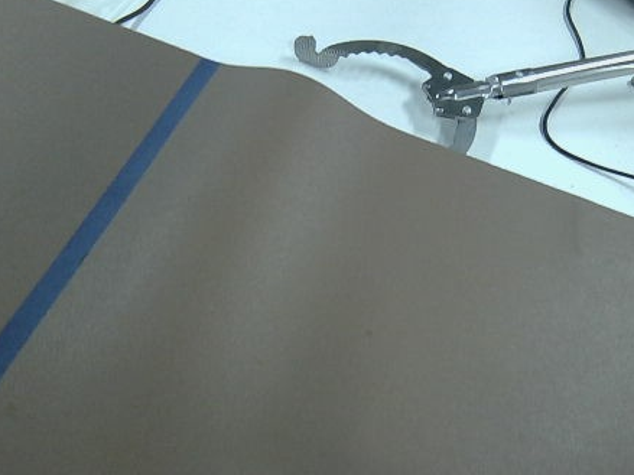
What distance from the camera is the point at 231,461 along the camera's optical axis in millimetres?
234

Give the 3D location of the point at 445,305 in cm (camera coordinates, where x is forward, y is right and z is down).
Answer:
(28.4, 5.5, 2.9)

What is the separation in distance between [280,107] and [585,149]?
0.938 ft

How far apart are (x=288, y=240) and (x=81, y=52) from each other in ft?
0.48

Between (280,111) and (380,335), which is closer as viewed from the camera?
(380,335)

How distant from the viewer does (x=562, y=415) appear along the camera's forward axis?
0.26 m

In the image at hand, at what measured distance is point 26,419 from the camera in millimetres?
233

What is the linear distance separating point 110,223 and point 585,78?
391 mm

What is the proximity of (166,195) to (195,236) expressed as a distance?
0.081 feet

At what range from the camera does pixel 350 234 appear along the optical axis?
299 mm

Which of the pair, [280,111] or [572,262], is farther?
[280,111]

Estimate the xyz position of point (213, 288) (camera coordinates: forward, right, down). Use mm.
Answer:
(273, -42, 20)

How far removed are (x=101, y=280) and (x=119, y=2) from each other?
0.33 m

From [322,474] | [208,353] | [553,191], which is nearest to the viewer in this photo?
[322,474]

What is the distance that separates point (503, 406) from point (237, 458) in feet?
0.34

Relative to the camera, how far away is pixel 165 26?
1.703 ft

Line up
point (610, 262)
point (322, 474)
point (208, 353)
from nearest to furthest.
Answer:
1. point (322, 474)
2. point (208, 353)
3. point (610, 262)

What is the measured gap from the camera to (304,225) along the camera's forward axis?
298mm

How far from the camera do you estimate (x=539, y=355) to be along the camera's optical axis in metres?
0.28

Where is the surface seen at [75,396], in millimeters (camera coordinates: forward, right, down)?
(240, -84, 56)

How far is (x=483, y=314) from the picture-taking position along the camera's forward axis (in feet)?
0.93

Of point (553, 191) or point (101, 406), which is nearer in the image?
point (101, 406)

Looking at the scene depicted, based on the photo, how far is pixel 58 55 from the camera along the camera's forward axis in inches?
13.25
